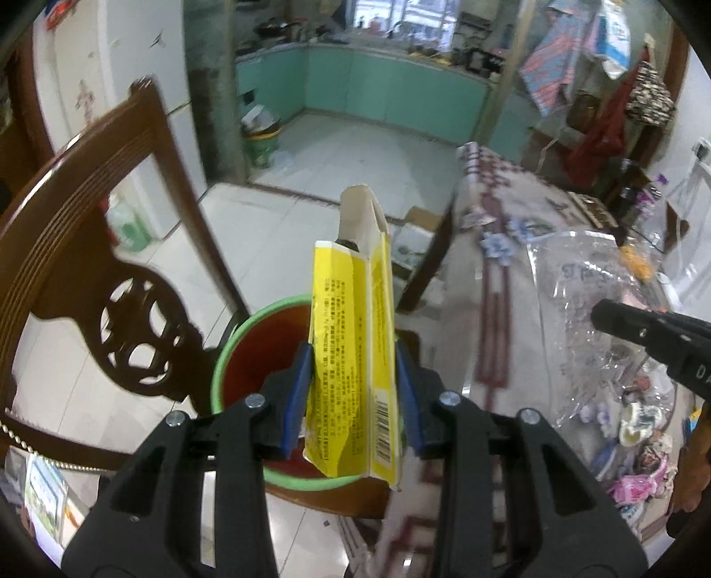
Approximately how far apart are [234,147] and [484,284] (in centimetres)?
156.8

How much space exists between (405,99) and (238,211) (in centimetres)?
178.0

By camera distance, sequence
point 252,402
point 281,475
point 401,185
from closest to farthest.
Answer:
point 252,402
point 281,475
point 401,185

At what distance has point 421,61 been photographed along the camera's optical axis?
5.645ft

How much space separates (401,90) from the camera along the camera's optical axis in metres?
1.994

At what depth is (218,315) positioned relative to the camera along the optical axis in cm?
105.3

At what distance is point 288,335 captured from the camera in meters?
0.397

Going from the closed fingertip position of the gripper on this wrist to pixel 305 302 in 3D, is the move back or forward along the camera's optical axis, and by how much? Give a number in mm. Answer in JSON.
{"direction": "forward", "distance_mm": 234}

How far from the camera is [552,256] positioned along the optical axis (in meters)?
0.380

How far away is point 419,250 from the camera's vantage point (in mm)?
1210

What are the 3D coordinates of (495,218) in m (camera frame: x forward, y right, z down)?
(0.408, 0.236, -0.100)

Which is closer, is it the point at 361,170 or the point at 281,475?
the point at 281,475

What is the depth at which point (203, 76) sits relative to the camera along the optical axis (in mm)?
1004

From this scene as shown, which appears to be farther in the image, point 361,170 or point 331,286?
point 361,170

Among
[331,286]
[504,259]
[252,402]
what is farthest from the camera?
[504,259]

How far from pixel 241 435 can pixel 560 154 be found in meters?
1.348

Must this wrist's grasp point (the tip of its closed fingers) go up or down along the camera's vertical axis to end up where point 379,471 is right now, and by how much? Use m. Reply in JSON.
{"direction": "down", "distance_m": 0.049}

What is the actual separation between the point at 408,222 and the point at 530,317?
3.202 feet

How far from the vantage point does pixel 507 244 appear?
1.229 feet

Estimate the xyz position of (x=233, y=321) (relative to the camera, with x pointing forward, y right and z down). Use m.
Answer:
(0.529, -0.251, 0.089)

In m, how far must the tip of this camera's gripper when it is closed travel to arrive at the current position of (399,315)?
1.019

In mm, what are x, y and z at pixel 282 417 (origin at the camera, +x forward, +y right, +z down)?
(74, -22, 42)

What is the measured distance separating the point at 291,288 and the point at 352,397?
42.72 inches

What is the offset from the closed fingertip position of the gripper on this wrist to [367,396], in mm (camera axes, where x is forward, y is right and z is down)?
(-18, 6, 17)

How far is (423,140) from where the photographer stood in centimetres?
223.1

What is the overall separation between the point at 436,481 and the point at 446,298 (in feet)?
0.717

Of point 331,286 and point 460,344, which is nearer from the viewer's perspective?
point 331,286
